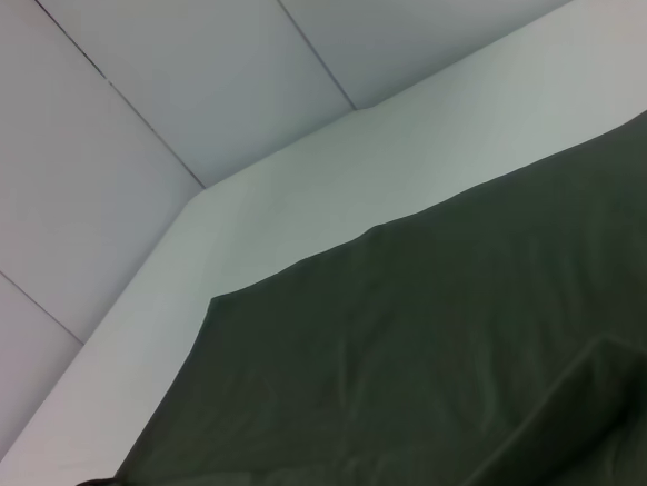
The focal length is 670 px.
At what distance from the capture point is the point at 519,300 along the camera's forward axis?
0.463 meters

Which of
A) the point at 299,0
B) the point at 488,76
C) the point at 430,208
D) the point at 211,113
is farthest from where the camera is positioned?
the point at 211,113

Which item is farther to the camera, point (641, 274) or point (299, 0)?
point (299, 0)

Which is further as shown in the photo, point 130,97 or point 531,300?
point 130,97

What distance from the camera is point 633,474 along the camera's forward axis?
30.5 cm

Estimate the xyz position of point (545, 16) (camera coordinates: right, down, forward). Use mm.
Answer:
(267, -273, 812)

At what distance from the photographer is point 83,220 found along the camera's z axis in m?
1.072

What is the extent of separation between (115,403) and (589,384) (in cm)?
59.3

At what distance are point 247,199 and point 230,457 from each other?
1.775 ft

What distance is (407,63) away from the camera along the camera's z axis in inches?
36.34

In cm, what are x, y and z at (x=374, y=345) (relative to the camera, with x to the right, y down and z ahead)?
(4.0, 8.1, 53.4)

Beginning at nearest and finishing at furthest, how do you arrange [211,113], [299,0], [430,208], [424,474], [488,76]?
[424,474]
[430,208]
[488,76]
[299,0]
[211,113]

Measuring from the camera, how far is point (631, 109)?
1.815ft

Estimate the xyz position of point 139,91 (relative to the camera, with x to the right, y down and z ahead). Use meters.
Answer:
(-0.308, -0.254, 1.143)

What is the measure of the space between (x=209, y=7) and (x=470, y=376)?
73.3 centimetres

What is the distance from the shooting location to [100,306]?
41.65 inches

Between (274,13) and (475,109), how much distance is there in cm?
35.1

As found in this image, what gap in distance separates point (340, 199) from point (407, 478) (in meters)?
0.440

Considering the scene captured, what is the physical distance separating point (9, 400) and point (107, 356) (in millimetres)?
148

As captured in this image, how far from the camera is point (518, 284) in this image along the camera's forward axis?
0.478 metres

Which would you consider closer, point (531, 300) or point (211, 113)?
point (531, 300)

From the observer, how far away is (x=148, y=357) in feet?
2.679

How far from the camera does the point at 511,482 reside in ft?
1.107
